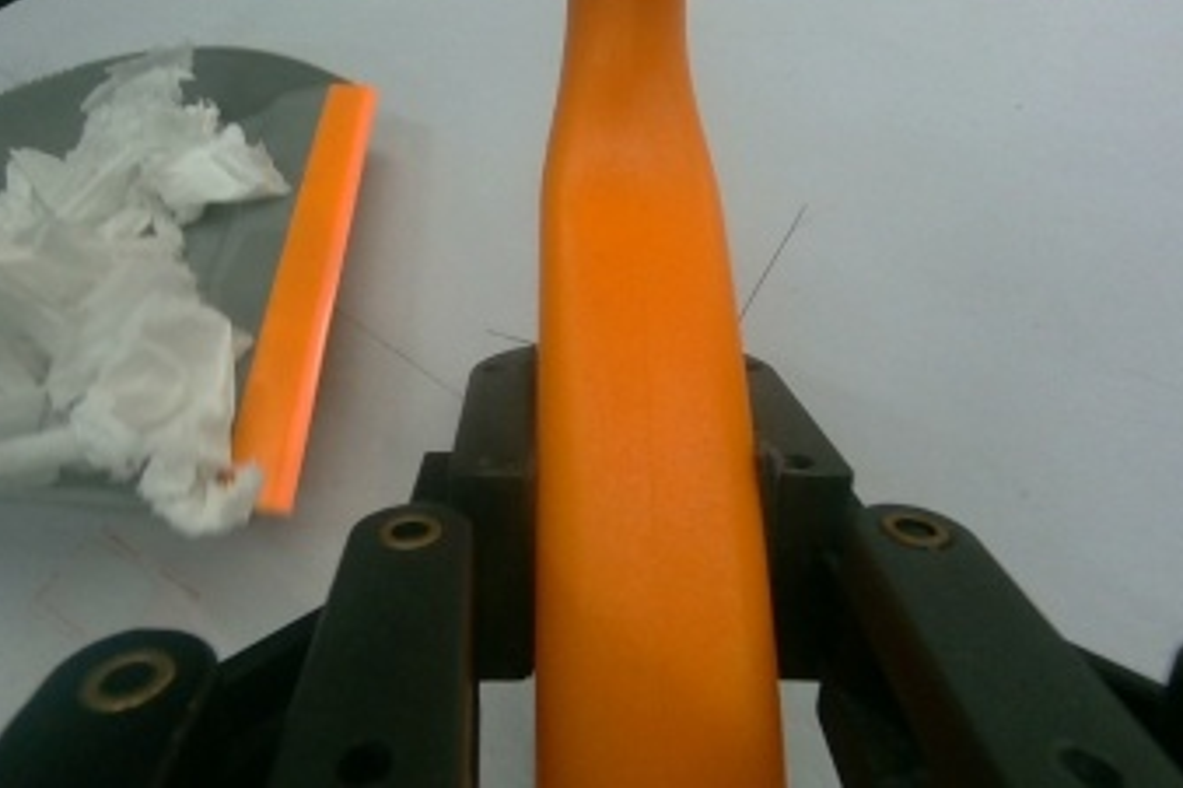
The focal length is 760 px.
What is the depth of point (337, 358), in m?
0.24
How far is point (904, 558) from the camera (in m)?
0.07
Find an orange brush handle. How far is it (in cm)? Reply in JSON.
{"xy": [656, 653], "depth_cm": 7.0}
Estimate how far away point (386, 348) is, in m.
0.24
